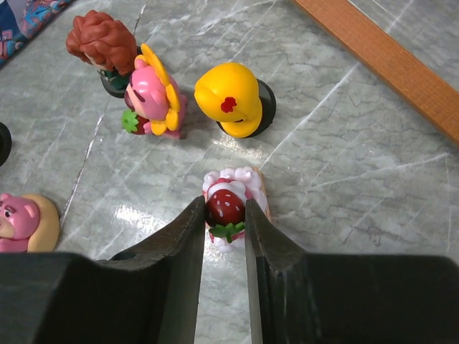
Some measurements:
How wide is the yellow toy at column 230, row 96, for grasping purposes?
Answer:
3.3 centimetres.
Which sits in front relative to the camera, the strawberry-topped toy at column 228, row 188 or the pink bear at column 19, row 214?
Answer:
The strawberry-topped toy.
